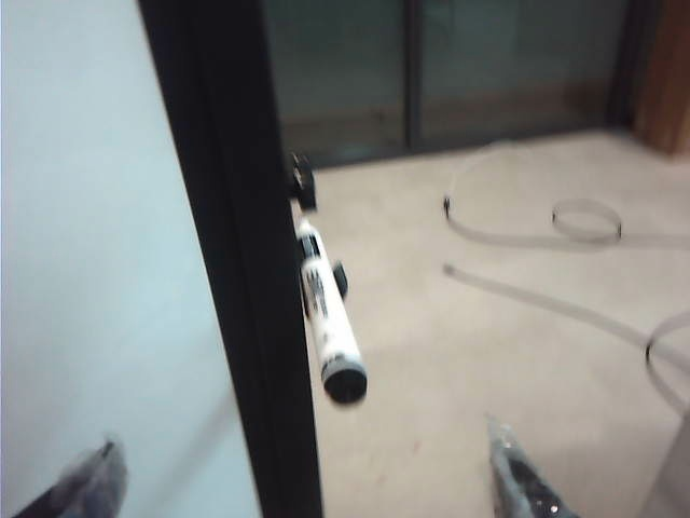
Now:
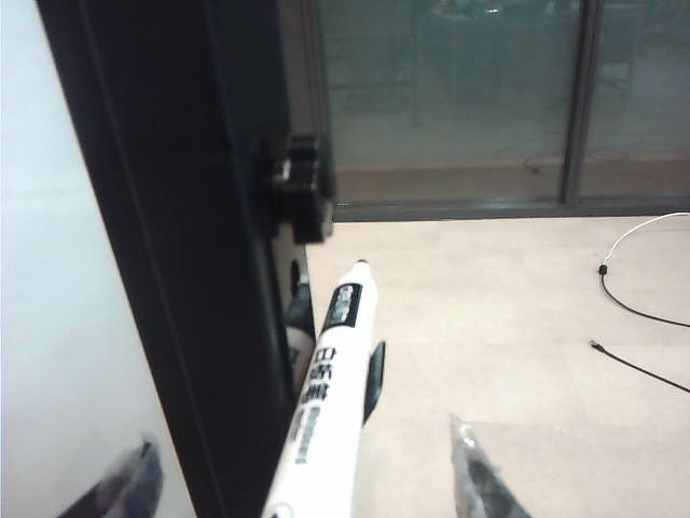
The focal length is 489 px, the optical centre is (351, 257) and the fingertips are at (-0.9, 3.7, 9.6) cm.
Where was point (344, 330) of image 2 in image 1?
[316, 260]
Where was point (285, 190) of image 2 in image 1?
[300, 184]
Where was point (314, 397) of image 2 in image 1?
[318, 294]
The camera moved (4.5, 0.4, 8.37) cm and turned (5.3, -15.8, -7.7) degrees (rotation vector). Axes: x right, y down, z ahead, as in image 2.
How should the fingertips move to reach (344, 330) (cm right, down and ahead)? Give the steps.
In image 1: (316, 260)
Lens distortion: small
Corrected for the turn = (316, 260) rotated by (-5.3, 15.8, 7.7) degrees = (449, 310)
Parallax in x = 449 - 344 = 105 px
Pixels from centre = 449 - 351 = 98 px
Depth = (focal length × move right - pixels from centre × move ahead) / parallax = (489 × 4.5 - 98 × 8.37) / 105 = (2200.5 - 820.26) / 105 = 1380.24 / 105 = 13.1 cm
Right of the camera = (x - centre x) × depth / focal length = (344 - 351) × 13.1 / 489 = -0.2 cm
Down from the camera = (y - centre y) × depth / focal length = (330 - 257) × 13.1 / 489 = 2.0 cm
Offset = (right, down, depth) - fingertips = (-0.2, 2.0, 13.1) - (-0.9, 3.7, 9.6) = (0.7, -1.7, 3.5) cm
Would closing now pinch that exact spot? no
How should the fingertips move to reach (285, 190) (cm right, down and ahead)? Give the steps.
In image 1: (300, 184)
Lens distortion: small
Corrected for the turn = (300, 184) rotated by (-5.3, 15.8, 7.7) degrees = (443, 232)
Parallax in x = 443 - 285 = 158 px
Pixels from centre = 443 - 351 = 92 px
Depth = (focal length × move right - pixels from centre × move ahead) / parallax = (489 × 4.5 - 92 × 8.37) / 158 = (2200.5 - 770.04) / 158 = 1430.46 / 158 = 9.1 cm
Right of the camera = (x - centre x) × depth / focal length = (285 - 351) × 9.1 / 489 = -1.2 cm
Down from the camera = (y - centre y) × depth / focal length = (190 - 257) × 9.1 / 489 = -1.2 cm
Offset = (right, down, depth) - fingertips = (-1.2, -1.2, 9.1) - (-0.9, 3.7, 9.6) = (-0.3, -4.9, -0.5) cm
Would closing now pinch that exact spot? no
